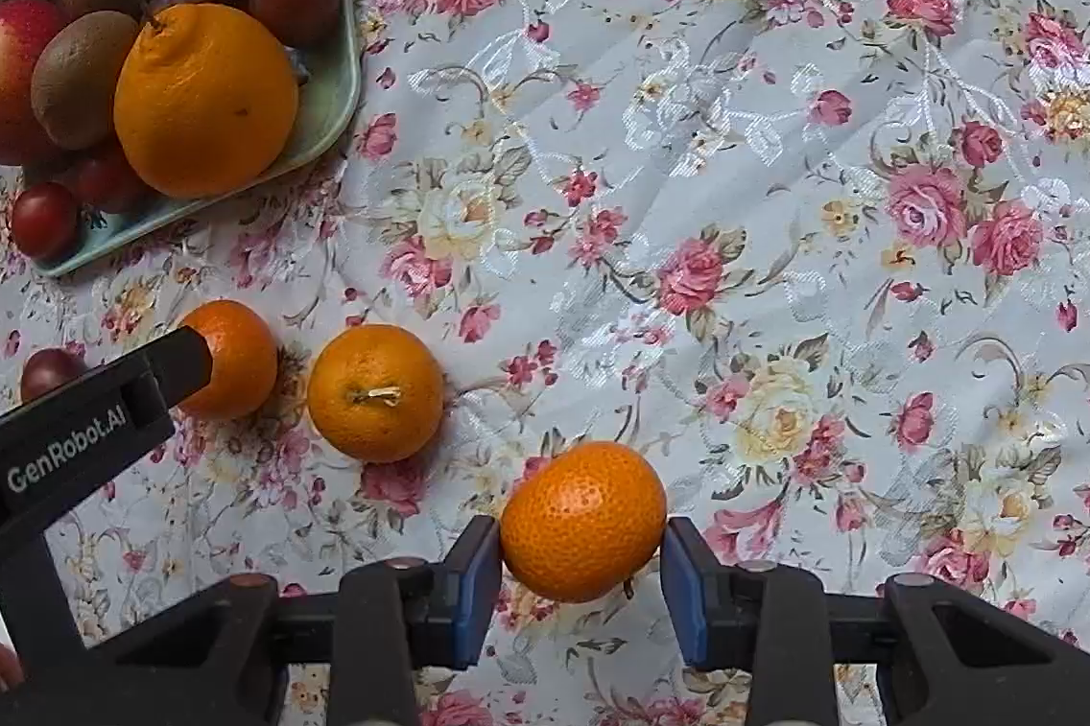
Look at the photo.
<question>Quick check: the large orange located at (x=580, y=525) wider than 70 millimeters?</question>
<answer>No</answer>
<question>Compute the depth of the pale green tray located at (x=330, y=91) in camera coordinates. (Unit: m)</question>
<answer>Measured from the camera, the pale green tray located at (x=330, y=91) is 0.236 meters away.</answer>
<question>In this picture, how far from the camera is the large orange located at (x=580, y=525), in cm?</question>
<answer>The distance between the lens and the large orange located at (x=580, y=525) is 12.4 centimeters.</answer>
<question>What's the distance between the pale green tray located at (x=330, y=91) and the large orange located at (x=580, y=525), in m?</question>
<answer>The pale green tray located at (x=330, y=91) and the large orange located at (x=580, y=525) are 0.193 meters apart.</answer>
